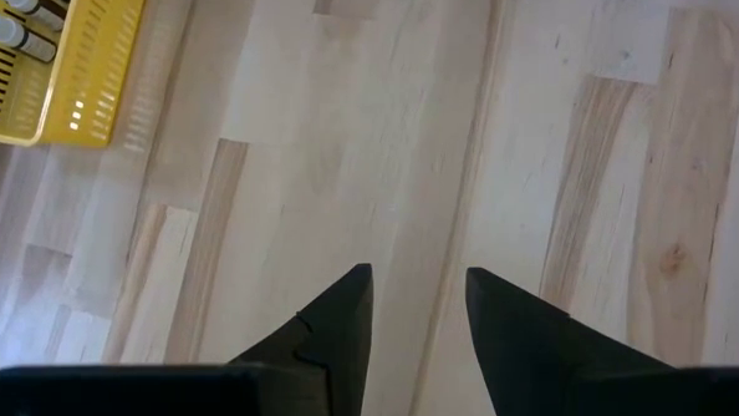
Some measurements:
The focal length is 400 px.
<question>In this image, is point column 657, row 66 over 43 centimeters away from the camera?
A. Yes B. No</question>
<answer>B.</answer>
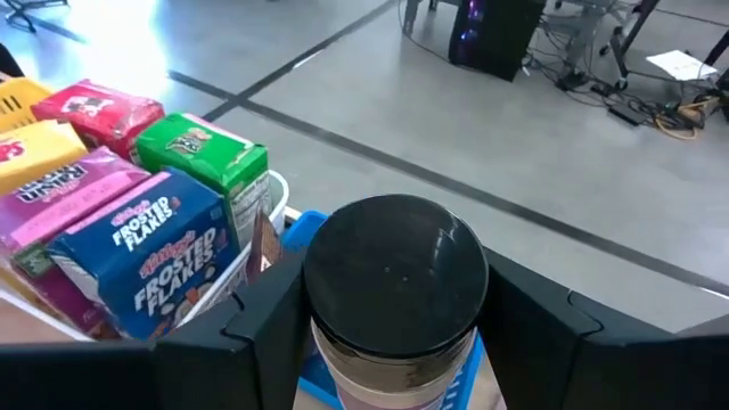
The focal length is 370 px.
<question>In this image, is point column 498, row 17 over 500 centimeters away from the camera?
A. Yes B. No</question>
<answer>B.</answer>
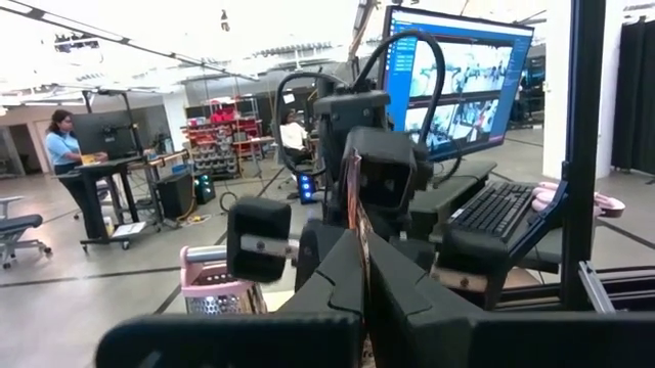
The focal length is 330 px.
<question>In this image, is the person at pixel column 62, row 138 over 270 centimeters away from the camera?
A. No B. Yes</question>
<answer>B.</answer>
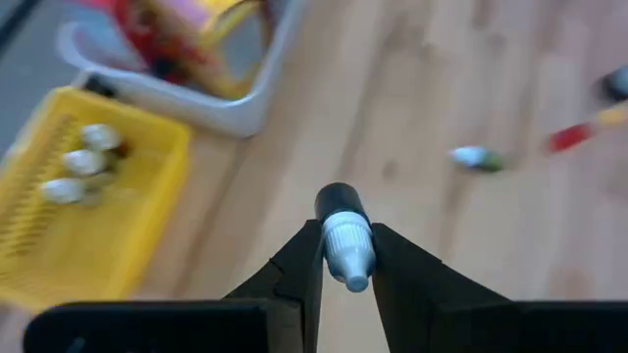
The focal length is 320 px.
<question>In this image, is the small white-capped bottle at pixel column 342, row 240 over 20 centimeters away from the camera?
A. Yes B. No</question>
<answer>B.</answer>
